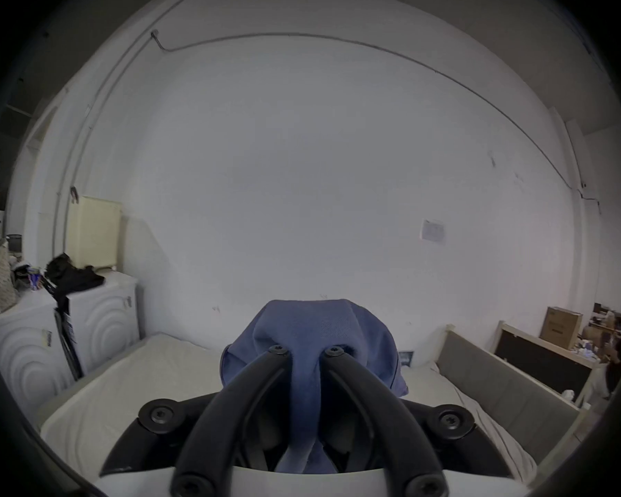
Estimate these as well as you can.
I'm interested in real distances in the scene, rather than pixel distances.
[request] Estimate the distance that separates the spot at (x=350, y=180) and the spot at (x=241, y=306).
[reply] ~99.0 cm
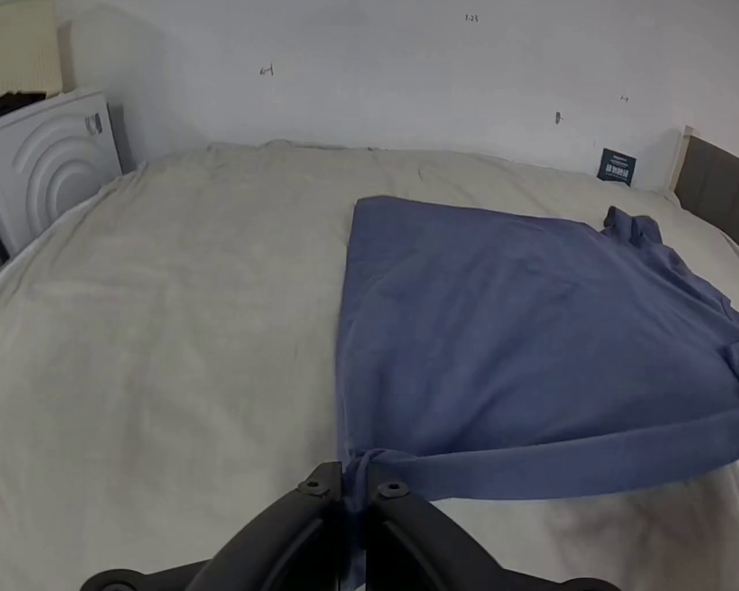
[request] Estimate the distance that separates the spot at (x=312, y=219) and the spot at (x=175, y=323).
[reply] ~25.3 cm
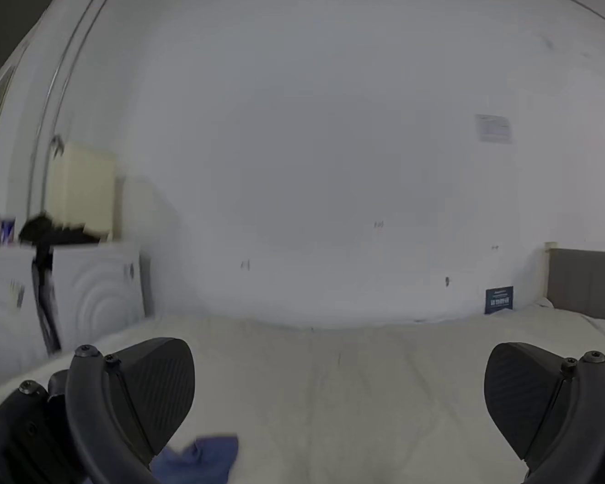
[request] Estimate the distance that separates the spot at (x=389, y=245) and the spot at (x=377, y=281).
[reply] ~17.5 cm
